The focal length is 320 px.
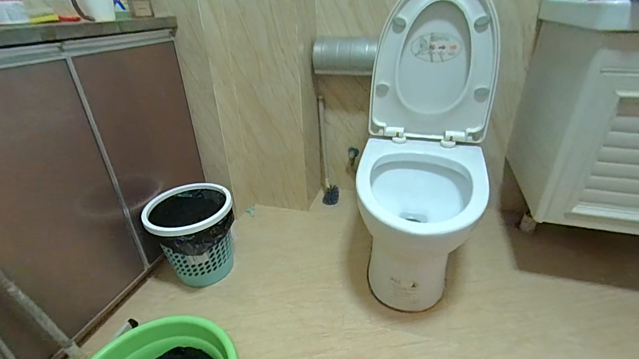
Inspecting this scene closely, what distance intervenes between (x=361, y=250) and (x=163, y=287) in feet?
2.253

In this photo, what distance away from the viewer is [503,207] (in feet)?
4.184

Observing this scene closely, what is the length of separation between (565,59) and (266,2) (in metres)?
0.874

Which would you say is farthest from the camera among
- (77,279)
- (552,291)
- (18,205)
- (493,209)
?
(493,209)

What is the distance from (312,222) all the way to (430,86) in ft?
2.286

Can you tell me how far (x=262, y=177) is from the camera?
1.384 m

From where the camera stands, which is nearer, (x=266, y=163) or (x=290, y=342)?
(x=290, y=342)

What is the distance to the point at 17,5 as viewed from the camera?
28.19 inches

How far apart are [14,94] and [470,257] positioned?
1.323 meters

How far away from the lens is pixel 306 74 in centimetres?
120.2

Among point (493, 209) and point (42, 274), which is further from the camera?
point (493, 209)

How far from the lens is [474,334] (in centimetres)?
92.3

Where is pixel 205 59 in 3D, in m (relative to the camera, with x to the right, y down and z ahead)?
(-0.377, -0.398, 1.069)

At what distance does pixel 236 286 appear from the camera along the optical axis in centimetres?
107.8

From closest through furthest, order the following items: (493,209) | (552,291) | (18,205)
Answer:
(18,205) < (552,291) < (493,209)

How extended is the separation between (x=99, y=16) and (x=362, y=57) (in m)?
0.782

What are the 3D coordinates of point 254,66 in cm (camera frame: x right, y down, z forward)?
(-23.6, -40.8, 116.7)

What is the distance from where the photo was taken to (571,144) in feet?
2.586

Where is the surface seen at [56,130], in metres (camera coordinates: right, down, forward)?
(-0.617, -0.116, 0.757)

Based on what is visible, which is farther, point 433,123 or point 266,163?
point 266,163

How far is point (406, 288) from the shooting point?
0.936 meters

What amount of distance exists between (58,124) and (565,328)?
140.6 cm

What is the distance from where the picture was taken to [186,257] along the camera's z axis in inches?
39.19
